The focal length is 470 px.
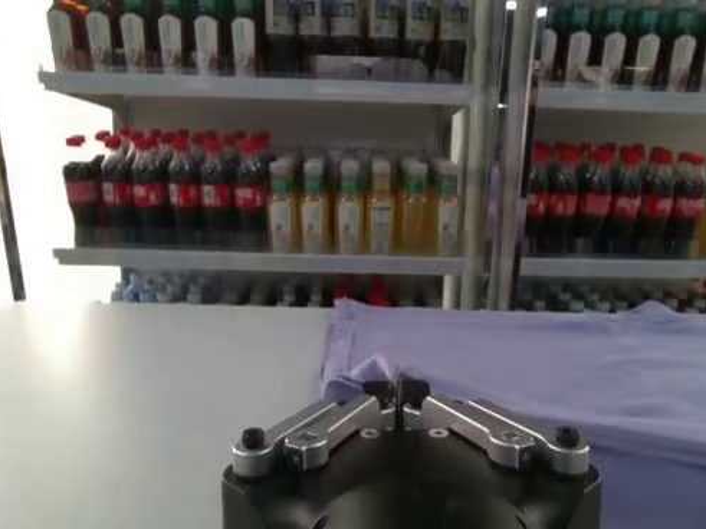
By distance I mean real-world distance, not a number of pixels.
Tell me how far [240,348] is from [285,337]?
0.145ft

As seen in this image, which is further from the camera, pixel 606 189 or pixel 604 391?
pixel 606 189

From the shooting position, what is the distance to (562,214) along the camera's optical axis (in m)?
1.026

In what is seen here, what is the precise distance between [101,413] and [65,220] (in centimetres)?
99.8

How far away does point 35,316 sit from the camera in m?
0.474

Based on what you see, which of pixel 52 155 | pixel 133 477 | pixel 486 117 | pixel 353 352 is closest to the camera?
pixel 133 477

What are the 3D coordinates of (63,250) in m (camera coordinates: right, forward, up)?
(-0.627, 1.040, 0.030)

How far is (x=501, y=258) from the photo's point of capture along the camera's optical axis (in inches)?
36.65

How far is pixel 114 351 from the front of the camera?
0.407 meters

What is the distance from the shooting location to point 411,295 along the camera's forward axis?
1242 millimetres

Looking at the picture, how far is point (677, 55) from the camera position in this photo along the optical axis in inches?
38.08

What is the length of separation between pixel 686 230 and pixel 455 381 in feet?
3.172

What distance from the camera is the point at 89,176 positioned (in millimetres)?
1004

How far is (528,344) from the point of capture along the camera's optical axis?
43.2cm

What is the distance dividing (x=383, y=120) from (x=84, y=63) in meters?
0.710

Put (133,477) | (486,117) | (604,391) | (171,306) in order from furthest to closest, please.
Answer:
1. (486,117)
2. (171,306)
3. (604,391)
4. (133,477)

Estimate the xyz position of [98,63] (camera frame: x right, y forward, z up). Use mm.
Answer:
(-519, 978, 409)

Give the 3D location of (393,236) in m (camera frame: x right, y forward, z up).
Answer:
(0.091, 1.053, 0.062)

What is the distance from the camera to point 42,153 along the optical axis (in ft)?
5.179

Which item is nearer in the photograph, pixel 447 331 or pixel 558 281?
pixel 447 331

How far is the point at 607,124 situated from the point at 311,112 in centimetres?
82.8

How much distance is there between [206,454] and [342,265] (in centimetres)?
75.5
